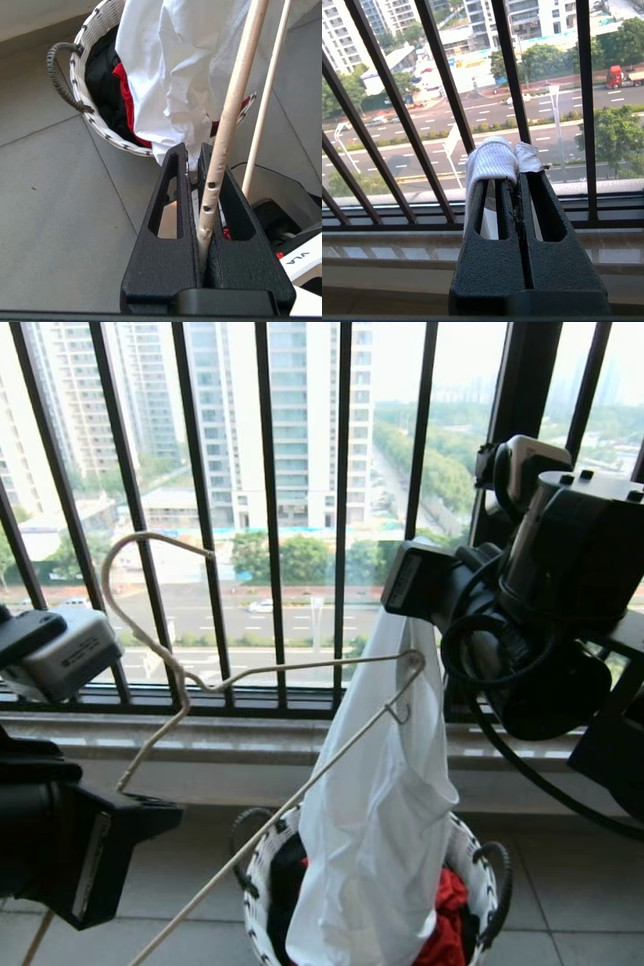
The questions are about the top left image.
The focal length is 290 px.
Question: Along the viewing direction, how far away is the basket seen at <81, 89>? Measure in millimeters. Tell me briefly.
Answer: The range from the camera to the basket seen at <81, 89> is 577 mm.

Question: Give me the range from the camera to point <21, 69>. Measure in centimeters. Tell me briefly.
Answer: The z-distance from the camera to point <21, 69> is 89.1 cm.

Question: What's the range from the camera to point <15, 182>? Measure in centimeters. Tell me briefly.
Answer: From where the picture was taken, point <15, 182> is about 86.0 cm away.

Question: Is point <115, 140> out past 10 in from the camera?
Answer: Yes.

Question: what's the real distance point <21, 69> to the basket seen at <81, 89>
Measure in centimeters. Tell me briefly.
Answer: Point <21, 69> and the basket seen at <81, 89> are 43.5 cm apart.

